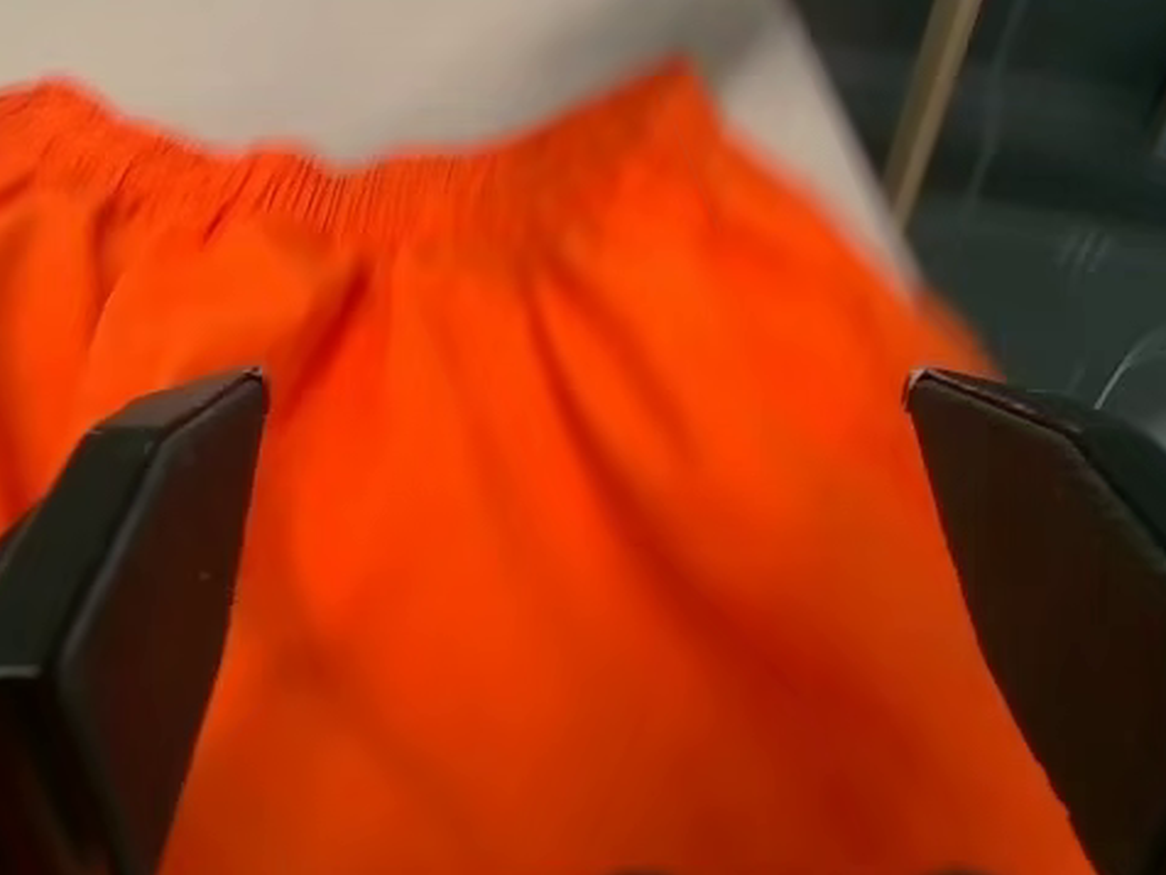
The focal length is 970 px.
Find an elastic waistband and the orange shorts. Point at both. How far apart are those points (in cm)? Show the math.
Elastic waistband: pixel (510, 189), depth: about 26.5 cm
Orange shorts: pixel (598, 596), depth: about 18.0 cm
Offset in the image plane: about 9.1 cm
Depth offset = 26.5 - 18.0 = 8.5 cm
Total distance = sqrt(offset in the image plane^2 + depth offset^2) = sqrt(9.1^2 + 8.5^2) = 12.5 cm
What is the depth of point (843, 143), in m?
0.299
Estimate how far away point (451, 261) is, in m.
0.245
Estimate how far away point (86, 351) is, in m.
0.224
